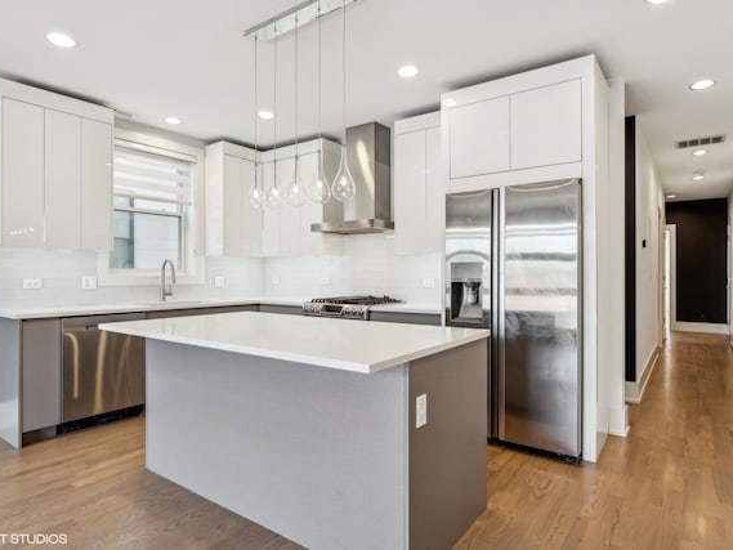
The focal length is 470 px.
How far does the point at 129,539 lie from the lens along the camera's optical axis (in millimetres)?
2132

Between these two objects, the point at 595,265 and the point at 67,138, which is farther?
the point at 67,138

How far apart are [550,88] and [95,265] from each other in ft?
13.0

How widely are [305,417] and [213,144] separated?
381cm

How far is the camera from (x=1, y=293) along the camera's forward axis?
3637mm

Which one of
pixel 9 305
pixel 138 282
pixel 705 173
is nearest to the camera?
pixel 9 305

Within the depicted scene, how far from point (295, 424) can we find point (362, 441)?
39 centimetres

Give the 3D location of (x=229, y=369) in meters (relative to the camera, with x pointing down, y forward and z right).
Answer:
(0.48, 2.43, -0.70)

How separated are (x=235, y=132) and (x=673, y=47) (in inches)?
147

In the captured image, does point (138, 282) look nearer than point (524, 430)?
No

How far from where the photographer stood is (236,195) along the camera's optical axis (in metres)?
5.10

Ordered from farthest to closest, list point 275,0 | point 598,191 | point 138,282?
point 138,282, point 598,191, point 275,0

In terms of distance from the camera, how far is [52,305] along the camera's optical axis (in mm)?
3913

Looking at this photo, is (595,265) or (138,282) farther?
(138,282)

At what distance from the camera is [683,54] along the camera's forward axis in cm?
298

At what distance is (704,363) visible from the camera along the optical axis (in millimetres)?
5992

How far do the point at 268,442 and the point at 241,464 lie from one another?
24 centimetres

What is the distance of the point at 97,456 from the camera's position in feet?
10.2

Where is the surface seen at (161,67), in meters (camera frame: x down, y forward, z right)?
(-1.44, 3.28, -1.42)

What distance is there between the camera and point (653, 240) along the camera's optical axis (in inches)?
231

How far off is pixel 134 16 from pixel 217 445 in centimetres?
239

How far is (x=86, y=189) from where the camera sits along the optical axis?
389 cm

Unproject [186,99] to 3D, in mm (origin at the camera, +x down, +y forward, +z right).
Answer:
(-1435, 3881, -1476)
